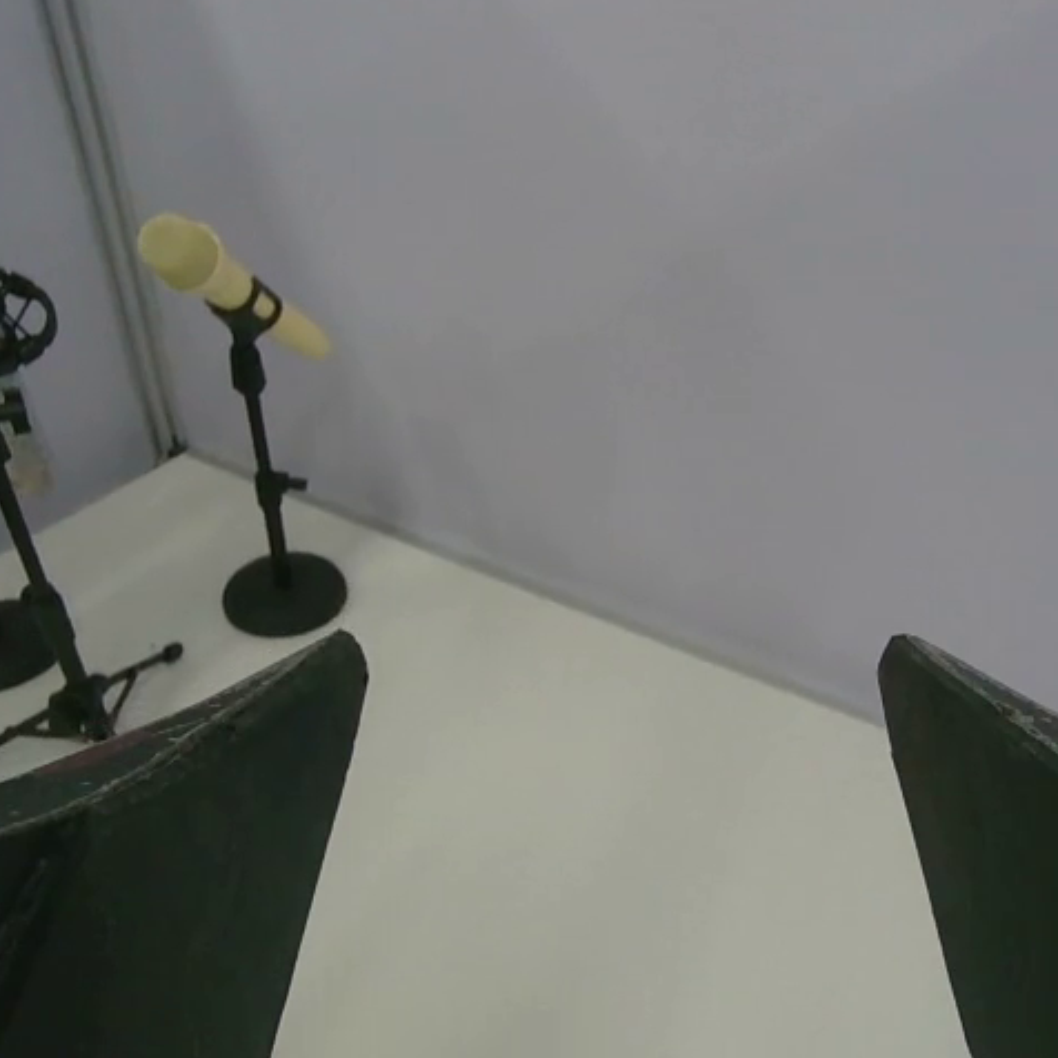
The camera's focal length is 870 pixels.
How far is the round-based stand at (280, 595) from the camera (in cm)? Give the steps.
Actual size ≈ 11.2 cm
Edge pixels: (223, 604), (346, 585)
Size in pixels = sqrt((346 - 223)^2 + (604 - 585)^2) = 124 px
Depth = focal length * actual size / size in pixels = 870 * 11.2 / 124 = 78.6 cm
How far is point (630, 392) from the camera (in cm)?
77.7
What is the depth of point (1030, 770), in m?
0.095
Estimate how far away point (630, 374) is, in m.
0.769
